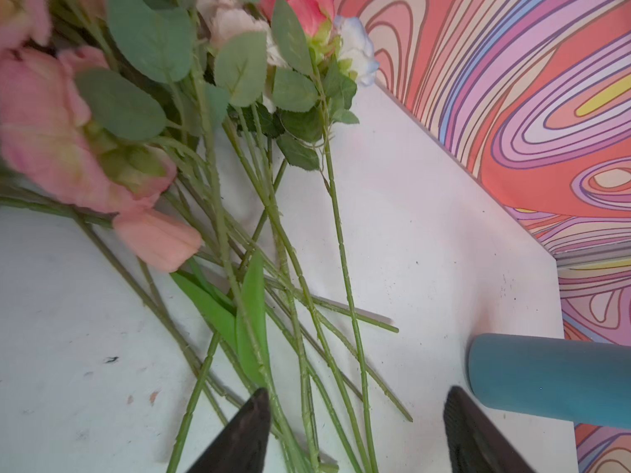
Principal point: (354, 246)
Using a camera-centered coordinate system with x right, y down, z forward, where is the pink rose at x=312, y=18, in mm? -41, -198, 259
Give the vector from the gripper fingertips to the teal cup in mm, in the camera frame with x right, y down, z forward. 255, 92, 214
